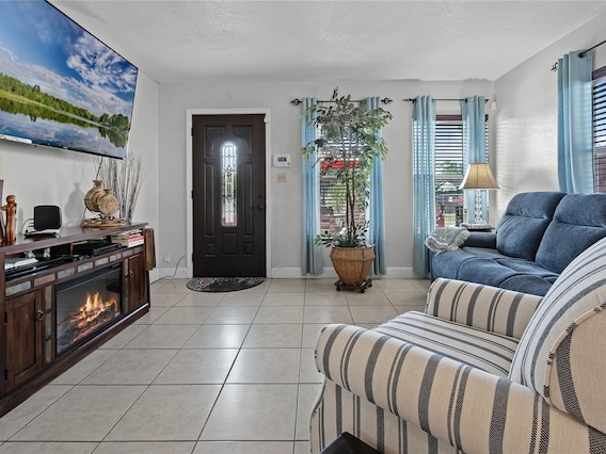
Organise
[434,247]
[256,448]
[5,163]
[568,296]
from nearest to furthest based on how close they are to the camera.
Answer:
[568,296]
[256,448]
[5,163]
[434,247]

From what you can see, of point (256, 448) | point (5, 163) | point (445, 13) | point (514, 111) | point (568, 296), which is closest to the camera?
point (568, 296)

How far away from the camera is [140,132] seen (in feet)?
14.1

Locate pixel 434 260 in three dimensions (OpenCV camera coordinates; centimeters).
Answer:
(129, 33, 351)

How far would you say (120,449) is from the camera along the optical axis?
5.04 ft

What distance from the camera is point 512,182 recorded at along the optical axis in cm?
423

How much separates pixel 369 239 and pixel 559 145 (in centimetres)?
222

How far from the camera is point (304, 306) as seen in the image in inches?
139

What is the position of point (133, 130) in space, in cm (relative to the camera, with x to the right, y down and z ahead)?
(-193, -110, 415)

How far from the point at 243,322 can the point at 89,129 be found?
6.86 feet

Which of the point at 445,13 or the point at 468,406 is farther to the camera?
the point at 445,13

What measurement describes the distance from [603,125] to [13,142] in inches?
178

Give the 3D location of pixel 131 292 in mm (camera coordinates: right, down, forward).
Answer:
(-1474, 566, 3124)

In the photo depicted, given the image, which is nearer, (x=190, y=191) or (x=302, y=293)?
(x=302, y=293)

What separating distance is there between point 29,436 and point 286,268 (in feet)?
11.0

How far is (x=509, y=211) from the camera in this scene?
3.57m

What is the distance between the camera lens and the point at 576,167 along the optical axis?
120 inches

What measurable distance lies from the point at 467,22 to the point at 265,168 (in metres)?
2.72

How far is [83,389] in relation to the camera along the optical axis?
2.04m

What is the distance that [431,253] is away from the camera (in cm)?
390

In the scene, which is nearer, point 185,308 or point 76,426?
point 76,426

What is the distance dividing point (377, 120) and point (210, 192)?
90.9 inches

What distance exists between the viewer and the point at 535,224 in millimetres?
3046
